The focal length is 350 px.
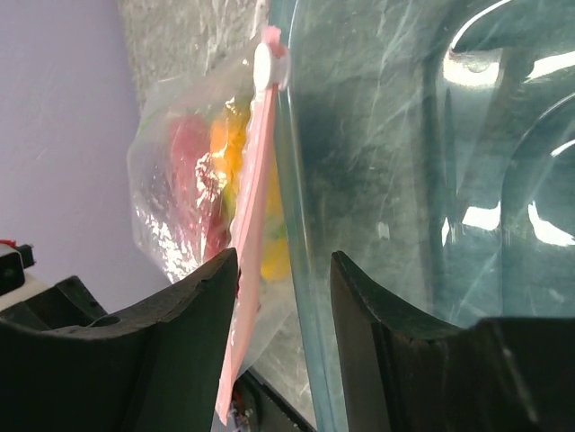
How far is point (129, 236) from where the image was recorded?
0.736 m

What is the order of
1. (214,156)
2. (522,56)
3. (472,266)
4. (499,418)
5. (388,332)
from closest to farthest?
(499,418)
(388,332)
(522,56)
(472,266)
(214,156)

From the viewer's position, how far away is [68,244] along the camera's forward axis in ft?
2.211

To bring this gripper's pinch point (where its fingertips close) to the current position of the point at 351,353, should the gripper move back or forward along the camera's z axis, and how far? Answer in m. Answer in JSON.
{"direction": "back", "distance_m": 0.058}

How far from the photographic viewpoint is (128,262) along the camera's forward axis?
742mm

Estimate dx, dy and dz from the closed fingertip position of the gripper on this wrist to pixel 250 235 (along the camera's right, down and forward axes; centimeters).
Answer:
(-1.5, -0.9, 1.4)

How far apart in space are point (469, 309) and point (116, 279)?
716mm

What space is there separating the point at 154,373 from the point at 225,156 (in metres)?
0.191

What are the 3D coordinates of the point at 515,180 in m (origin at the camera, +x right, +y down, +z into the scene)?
(0.106, -0.016, 0.167)

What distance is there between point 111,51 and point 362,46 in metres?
0.632

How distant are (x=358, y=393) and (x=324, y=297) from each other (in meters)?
0.240

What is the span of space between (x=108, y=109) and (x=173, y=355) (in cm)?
73.1

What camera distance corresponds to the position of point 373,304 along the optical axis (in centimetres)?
8.7

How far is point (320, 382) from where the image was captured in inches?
14.32

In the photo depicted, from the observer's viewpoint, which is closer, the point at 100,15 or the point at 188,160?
the point at 188,160

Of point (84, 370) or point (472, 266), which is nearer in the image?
point (84, 370)

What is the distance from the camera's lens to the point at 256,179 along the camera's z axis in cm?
15.1

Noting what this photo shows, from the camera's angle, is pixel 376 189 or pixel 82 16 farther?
pixel 82 16

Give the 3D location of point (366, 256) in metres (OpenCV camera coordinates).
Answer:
(0.054, 0.032, 0.264)

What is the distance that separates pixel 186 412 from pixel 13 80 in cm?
73.4

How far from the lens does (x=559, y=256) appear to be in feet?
0.524

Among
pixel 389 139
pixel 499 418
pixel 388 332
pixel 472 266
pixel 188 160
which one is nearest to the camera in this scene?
pixel 499 418

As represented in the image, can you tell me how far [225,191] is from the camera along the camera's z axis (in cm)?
24.2

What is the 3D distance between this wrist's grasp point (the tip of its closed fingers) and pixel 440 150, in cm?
11.2

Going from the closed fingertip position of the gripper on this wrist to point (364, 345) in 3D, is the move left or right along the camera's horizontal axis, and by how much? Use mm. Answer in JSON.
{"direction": "right", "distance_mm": 20}

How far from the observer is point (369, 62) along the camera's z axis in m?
0.219

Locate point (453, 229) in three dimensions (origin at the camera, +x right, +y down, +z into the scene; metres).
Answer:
(0.090, 0.008, 0.200)
